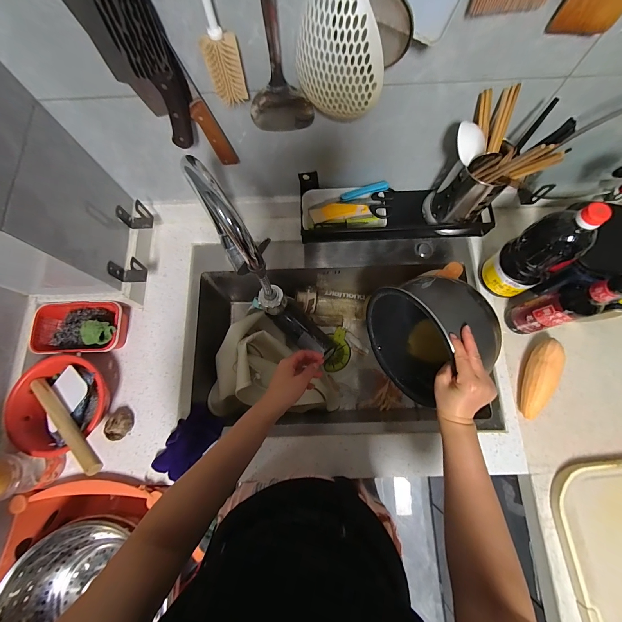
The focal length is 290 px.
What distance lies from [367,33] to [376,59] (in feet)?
0.093

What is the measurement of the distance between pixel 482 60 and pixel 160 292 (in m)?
0.712

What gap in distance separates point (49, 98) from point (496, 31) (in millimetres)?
627

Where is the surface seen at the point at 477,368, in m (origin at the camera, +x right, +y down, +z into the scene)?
(0.228, 0.079, 0.403)

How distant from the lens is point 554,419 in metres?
0.590

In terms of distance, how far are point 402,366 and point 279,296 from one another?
30.4cm

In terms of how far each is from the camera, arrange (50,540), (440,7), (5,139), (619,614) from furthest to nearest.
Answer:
(50,540) → (619,614) → (5,139) → (440,7)

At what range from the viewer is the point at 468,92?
0.453m

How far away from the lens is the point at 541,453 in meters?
0.575

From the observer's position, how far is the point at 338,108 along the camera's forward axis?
41.1cm

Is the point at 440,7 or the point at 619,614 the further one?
the point at 619,614

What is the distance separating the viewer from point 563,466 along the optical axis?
560 mm

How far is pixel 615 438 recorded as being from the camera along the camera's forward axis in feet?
1.869

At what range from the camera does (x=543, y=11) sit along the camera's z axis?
1.167 ft

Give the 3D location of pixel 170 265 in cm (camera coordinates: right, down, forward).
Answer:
(-33.4, -10.9, 69.7)

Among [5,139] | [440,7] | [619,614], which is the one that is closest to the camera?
[440,7]

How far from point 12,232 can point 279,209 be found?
0.458 metres

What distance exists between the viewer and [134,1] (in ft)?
1.066

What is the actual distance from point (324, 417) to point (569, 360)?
22.15 inches

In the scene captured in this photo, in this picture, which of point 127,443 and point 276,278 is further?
point 276,278

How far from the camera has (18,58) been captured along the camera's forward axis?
38.4 centimetres

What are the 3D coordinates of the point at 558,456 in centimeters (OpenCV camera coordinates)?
(47.9, 28.2, 56.8)

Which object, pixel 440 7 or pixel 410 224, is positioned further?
pixel 410 224
